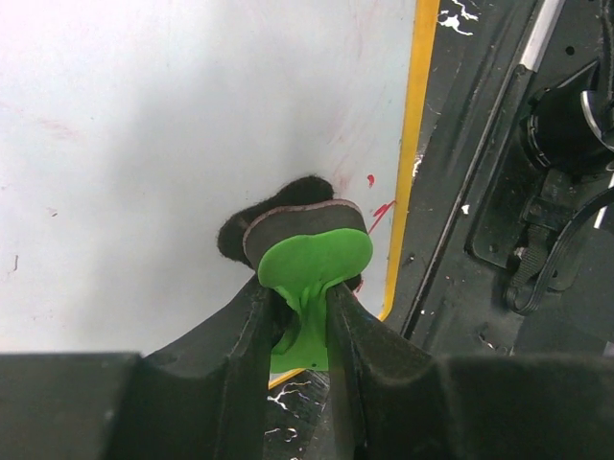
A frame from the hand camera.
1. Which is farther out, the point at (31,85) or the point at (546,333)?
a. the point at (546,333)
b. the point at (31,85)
a
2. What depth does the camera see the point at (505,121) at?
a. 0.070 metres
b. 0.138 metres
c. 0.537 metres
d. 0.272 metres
d
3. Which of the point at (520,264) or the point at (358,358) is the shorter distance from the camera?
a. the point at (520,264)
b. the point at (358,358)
b
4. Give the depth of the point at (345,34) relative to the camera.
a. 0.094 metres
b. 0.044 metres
a
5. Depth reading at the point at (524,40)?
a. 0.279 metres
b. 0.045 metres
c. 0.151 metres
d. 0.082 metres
a
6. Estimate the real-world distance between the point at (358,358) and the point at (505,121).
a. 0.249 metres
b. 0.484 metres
a
